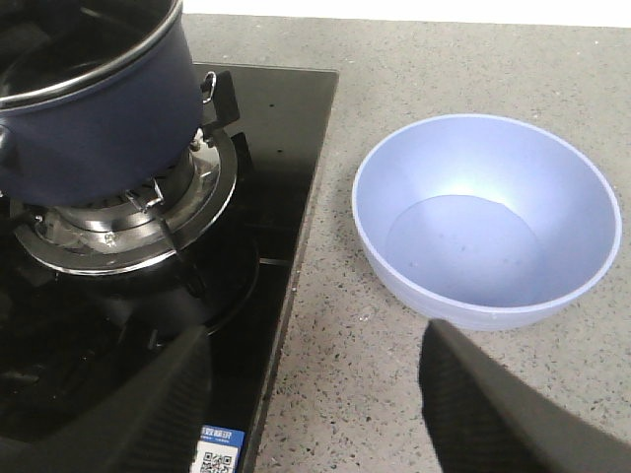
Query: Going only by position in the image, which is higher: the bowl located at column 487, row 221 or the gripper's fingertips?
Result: In the image, the bowl located at column 487, row 221 appears higher than the gripper's fingertips.
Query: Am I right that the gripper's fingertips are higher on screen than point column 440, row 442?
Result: Yes.
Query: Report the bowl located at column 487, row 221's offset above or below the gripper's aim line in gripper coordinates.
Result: The gripper's vertical error to the bowl located at column 487, row 221, expressed in its own frame, is 5.0cm down.
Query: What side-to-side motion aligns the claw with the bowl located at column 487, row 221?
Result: The left/right gap between the gripper fingers and the bowl located at column 487, row 221 measures 12.6cm to the right.
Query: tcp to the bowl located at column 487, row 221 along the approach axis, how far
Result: Along where the gripper points, the separation between its tips and the bowl located at column 487, row 221 is 23.2cm.
